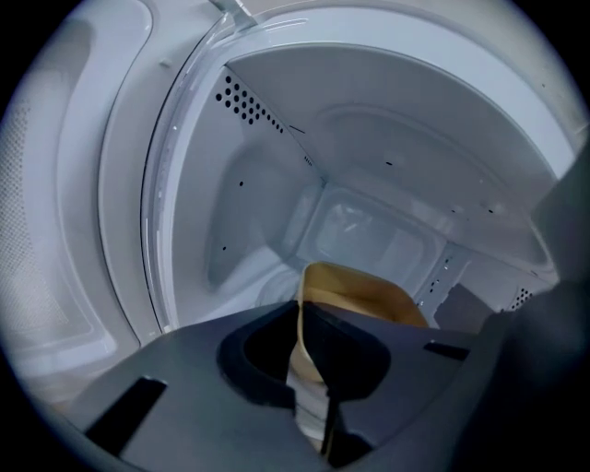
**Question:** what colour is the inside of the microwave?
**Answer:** it's a light grey or whitish colour.

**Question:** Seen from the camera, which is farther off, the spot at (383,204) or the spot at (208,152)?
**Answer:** the spot at (383,204)

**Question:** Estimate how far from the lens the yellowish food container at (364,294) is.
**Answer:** about 6.4 inches

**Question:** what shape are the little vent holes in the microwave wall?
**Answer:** small and round

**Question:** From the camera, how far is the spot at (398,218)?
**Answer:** about 9.1 inches

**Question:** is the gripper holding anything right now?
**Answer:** yeah, it's got hold of the edge of a yellowish, open-topped container.

